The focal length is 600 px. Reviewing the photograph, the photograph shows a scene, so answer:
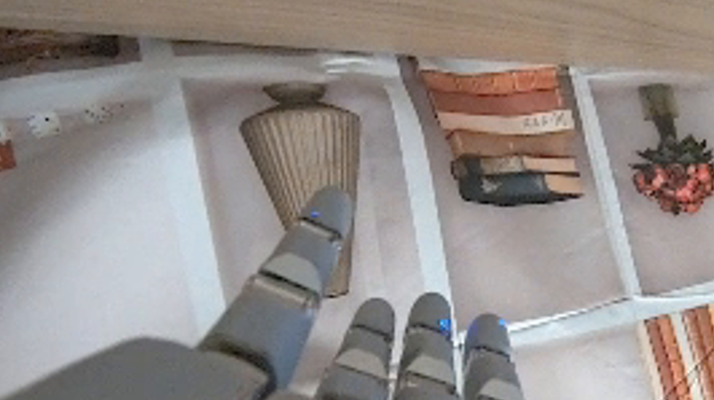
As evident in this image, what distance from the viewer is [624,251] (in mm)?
468

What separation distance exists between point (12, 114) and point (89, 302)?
108 millimetres

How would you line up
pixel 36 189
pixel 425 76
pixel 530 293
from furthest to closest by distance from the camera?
pixel 425 76
pixel 530 293
pixel 36 189

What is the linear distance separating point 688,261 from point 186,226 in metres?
0.399

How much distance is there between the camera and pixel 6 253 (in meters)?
0.387

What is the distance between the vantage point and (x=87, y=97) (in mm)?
418

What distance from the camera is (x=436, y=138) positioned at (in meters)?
0.454

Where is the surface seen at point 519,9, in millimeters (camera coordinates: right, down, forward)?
(115, -122, 422)

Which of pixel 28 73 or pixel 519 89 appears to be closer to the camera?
pixel 28 73

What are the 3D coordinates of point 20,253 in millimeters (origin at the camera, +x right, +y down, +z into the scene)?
(-181, 32, 388)

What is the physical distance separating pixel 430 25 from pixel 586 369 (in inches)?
10.32

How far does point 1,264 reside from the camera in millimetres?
385

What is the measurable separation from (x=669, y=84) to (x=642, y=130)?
57 millimetres

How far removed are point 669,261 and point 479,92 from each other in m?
0.212

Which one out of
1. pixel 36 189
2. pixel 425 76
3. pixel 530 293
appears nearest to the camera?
pixel 36 189

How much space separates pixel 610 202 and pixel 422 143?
0.171 m

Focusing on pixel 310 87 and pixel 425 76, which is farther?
pixel 425 76

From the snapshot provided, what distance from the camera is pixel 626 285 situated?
45.6 centimetres

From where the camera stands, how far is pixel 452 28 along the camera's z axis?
440 mm

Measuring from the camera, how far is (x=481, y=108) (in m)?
0.485

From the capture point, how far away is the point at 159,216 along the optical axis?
16.10 inches

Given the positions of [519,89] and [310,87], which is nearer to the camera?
[310,87]

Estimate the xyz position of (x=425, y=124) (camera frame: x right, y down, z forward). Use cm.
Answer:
(5.4, -5.1, 45.7)
